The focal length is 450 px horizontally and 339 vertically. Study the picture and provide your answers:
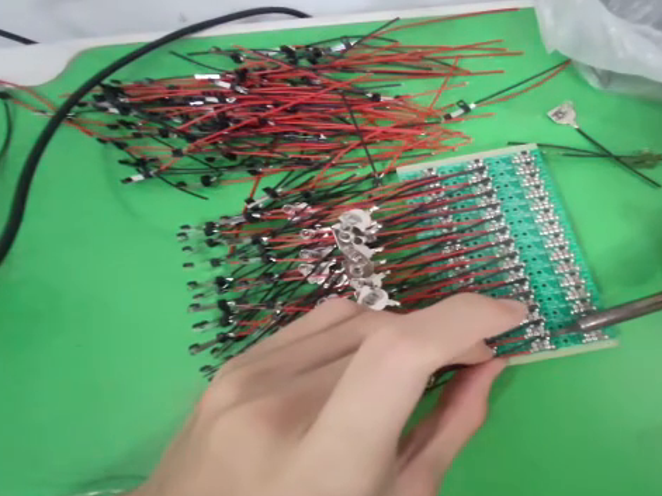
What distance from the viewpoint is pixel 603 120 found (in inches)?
7.98

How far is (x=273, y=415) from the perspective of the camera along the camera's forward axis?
0.113 metres

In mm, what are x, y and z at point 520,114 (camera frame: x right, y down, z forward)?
(97, -92, 214)

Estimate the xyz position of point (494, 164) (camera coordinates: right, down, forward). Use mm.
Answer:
(77, -53, 200)

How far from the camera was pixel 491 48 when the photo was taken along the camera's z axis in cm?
22.2

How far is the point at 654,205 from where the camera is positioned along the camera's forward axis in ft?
0.608

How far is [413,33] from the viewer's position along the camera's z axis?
0.783 ft

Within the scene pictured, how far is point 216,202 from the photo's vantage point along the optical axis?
0.788 feet

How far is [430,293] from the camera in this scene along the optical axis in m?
0.195

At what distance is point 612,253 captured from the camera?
0.187m

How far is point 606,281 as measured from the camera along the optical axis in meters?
0.185
